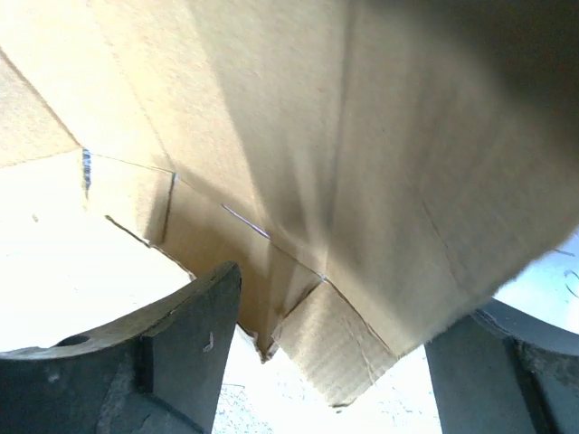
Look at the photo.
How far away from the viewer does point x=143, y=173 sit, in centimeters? about 21.5 centimeters
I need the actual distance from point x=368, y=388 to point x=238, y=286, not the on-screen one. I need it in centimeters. about 7.7 centimeters
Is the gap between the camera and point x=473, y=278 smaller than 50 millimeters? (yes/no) no
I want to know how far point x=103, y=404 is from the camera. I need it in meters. about 0.064 meters
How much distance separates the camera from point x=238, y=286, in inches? about 5.9 inches
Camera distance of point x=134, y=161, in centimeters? about 21.6 centimeters
